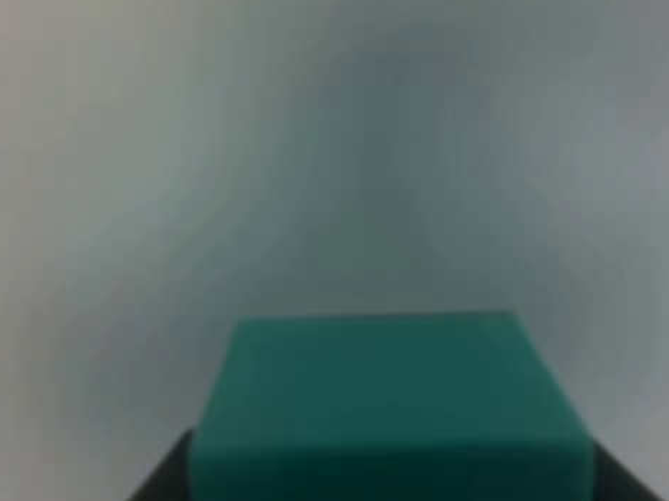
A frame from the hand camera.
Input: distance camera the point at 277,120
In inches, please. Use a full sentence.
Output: The point at 277,120 has a depth from the camera of 7.7 inches.
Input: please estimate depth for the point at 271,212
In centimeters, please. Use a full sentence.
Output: From the viewpoint of this photo, the point at 271,212 is 20.2 centimeters away.
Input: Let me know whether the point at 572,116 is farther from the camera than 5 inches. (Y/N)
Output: Y
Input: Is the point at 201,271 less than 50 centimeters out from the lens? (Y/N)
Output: Y
